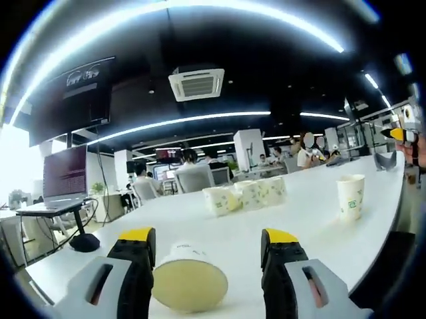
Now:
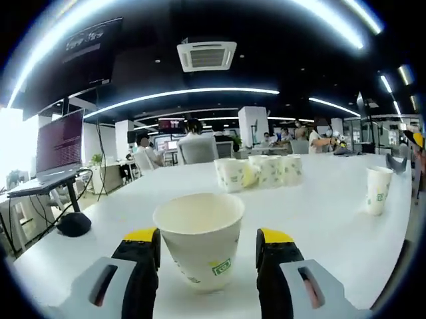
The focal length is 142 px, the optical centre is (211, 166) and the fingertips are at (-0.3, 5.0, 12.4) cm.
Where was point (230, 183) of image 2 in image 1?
[216, 209]
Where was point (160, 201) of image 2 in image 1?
[159, 226]
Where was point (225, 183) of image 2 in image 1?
[212, 209]
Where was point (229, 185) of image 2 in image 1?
[216, 210]
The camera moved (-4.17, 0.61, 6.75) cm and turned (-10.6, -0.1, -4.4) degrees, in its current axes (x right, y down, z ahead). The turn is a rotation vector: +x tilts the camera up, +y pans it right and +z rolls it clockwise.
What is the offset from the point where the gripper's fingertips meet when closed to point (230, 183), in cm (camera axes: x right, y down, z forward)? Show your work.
Match in image 1: (216, 209)
Lens distortion: small
Corrected for the turn = (216, 209) rotated by (10.6, 0.1, 4.4) degrees = (214, 182)
Parallax in x = 214 - 230 = -16 px
Pixels from centre = 214 - 211 = 3 px
Depth = (focal length * move right - pixels from centre * move ahead) / parallax = (142 * (-4.17) - 3 * 6.75) / (-16) = (-592.14 - 20.25) / (-16) = -612.39 / (-16) = 38.3 cm
Right of the camera ≈ 5.2 cm
Down from the camera ≈ 4.7 cm
Offset = (right, down, depth) - fingertips = (5.2, 4.7, 38.3) - (-0.3, 5.0, 12.4) = (5.5, -0.3, 25.9) cm
Between the fingers? no
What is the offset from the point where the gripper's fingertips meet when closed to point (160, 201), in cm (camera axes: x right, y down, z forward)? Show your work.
Match in image 1: (159, 226)
Lens distortion: too large to triangulate
Depth ≈ 35.4 cm
Right of the camera ≈ -13.6 cm
Down from the camera ≈ 9.2 cm
Offset = (right, down, depth) - fingertips = (-13.6, 9.2, 35.4) - (-0.3, 5.0, 12.4) = (-13.3, 4.2, 23.0) cm
Between the fingers? no
